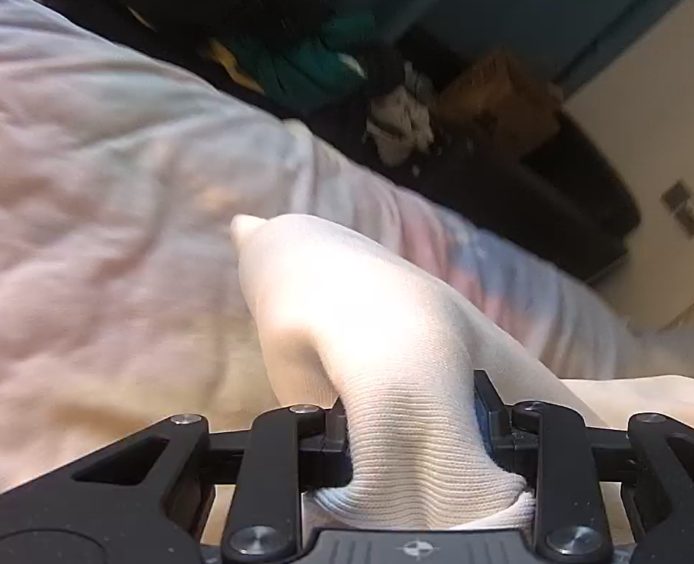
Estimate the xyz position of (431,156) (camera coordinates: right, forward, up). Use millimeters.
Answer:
(183, 1172, 276)

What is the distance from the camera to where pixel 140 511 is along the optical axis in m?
0.069

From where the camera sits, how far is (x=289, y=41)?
3.384 feet

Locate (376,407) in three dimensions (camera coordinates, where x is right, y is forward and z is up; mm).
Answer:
(6, 119, -28)

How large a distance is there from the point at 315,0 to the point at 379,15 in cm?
47.7

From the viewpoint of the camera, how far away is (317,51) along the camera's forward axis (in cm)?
106.0

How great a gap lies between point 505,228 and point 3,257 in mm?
1087

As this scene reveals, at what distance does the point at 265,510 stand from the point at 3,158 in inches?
14.55

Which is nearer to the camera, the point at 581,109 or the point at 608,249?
the point at 608,249

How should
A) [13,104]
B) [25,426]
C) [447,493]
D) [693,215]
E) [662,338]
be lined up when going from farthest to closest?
[693,215] > [662,338] > [13,104] > [25,426] > [447,493]

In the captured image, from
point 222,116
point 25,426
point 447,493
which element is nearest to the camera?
point 447,493

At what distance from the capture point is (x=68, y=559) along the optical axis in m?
0.057

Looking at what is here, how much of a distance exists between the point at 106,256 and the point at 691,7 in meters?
1.933

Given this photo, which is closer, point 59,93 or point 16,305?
point 16,305

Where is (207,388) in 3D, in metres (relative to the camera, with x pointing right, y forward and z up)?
(-0.090, 0.339, -0.068)

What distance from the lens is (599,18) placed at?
153.8 centimetres

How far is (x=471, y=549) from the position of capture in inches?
2.43

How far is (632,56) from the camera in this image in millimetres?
1588

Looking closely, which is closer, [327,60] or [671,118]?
[327,60]

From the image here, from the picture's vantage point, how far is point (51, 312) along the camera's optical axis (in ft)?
0.971

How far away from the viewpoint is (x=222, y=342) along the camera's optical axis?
370mm

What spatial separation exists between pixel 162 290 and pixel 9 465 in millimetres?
168

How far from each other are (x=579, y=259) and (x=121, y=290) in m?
1.241
